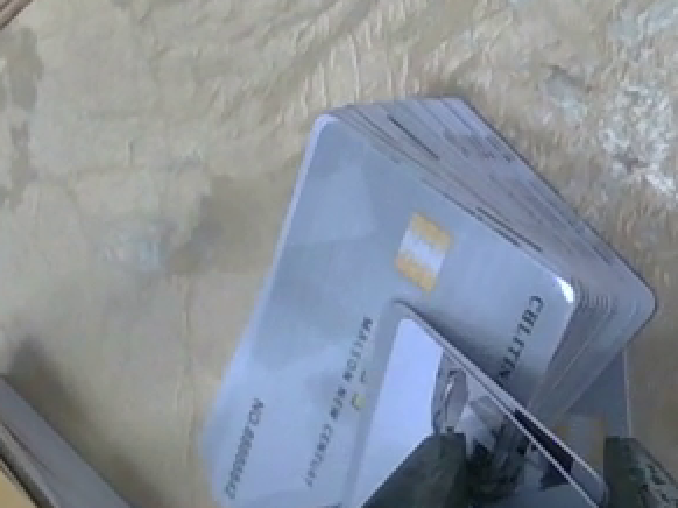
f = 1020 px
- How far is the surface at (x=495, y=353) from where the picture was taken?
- Estimated at 156mm.
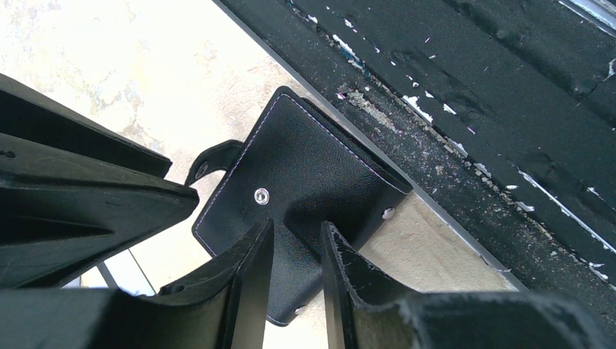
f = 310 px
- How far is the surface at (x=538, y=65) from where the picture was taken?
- Estimated at 114mm.
